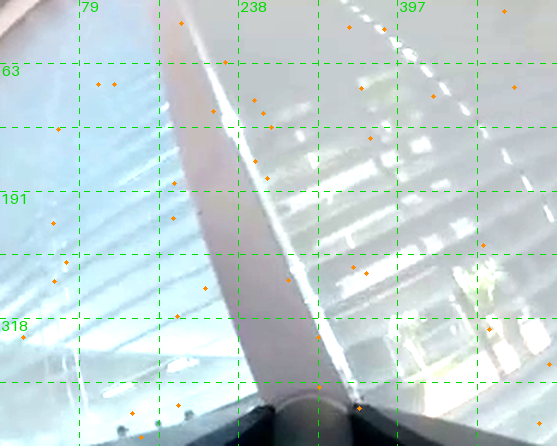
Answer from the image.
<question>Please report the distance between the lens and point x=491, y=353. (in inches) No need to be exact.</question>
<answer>4</answer>
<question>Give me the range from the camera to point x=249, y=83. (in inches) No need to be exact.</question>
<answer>9</answer>
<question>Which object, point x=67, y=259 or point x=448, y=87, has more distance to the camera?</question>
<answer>point x=67, y=259</answer>
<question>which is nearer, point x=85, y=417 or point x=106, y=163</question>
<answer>point x=85, y=417</answer>
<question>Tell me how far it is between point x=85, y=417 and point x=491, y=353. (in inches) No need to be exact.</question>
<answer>10</answer>
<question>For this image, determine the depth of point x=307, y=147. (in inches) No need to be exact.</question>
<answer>7</answer>
